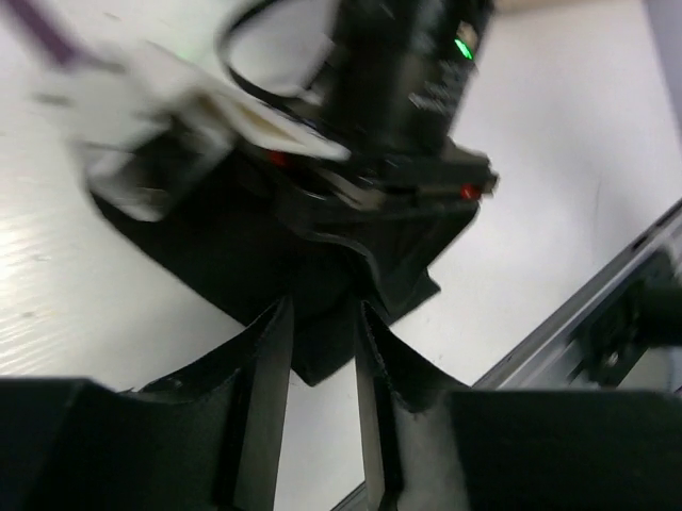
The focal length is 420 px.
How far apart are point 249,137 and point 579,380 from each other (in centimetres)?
37.2

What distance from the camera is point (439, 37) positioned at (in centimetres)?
13.7

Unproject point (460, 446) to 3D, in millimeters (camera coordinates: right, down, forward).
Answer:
(9, 14, 31)

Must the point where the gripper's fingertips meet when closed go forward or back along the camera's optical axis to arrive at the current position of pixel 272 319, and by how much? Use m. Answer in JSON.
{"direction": "back", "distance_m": 0.030}

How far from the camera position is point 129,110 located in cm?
10.3

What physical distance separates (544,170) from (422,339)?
204mm

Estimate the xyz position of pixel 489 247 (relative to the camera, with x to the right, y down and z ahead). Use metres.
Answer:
(0.116, -0.008, 0.322)

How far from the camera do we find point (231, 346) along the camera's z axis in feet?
0.32

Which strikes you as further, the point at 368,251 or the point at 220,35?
the point at 220,35

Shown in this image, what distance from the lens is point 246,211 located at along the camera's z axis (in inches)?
8.59

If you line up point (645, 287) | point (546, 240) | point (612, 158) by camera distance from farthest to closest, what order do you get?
point (612, 158) → point (645, 287) → point (546, 240)

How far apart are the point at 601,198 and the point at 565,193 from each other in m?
0.07

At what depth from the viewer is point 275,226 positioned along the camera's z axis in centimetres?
22.5

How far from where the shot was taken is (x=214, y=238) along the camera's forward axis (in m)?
0.21

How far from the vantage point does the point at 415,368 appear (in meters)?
0.09

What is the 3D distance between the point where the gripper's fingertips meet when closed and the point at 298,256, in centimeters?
8.5

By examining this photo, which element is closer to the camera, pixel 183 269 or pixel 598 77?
pixel 183 269

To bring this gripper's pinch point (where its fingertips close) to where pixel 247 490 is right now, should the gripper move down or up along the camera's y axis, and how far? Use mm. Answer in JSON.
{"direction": "down", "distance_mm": 26}

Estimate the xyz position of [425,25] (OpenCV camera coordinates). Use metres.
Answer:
(0.028, -0.076, 0.135)

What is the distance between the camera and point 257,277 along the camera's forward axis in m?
0.22

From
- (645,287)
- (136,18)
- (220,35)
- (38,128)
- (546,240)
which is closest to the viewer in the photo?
(38,128)

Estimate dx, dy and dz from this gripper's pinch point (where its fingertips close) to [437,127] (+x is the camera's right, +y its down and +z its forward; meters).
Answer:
(0.042, -0.067, 0.006)

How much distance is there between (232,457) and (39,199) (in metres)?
0.17

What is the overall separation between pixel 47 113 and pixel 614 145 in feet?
1.63

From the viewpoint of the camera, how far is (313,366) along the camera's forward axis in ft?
0.74

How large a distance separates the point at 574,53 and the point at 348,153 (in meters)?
0.40

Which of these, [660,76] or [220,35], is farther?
[660,76]
